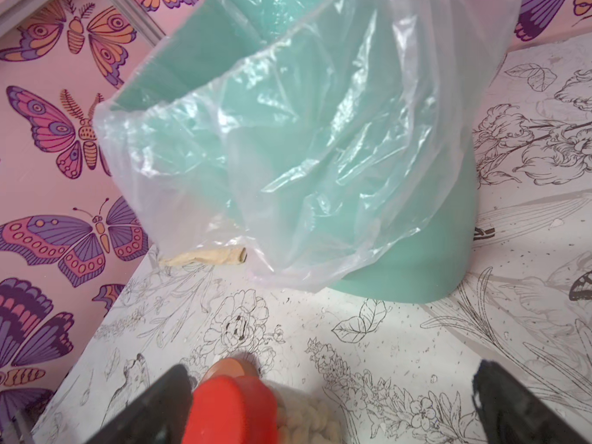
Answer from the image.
Tell me whether the jaws would still fall short of the jar near (262, 430) once pushed 3 centimetres along their axis. (yes/no)
Yes.
What is the forward (approach-axis) distance from the jaw tips to the red lid near (231, 438)? Use cm. Use a full sentence.
In the gripper's forward direction, the gap from the tips to the red lid near (231, 438) measures 4 centimetres.
does the gripper need to shift right to line up with the red lid near (231, 438)
(yes/no)
No.
how much sideways and how much vertical for the gripper to target the jar near (262, 430)
Use cm. Use a full sentence.
To center the jar near (262, 430) on the tool axis, the gripper moves 4 centimetres left and 10 centimetres down.
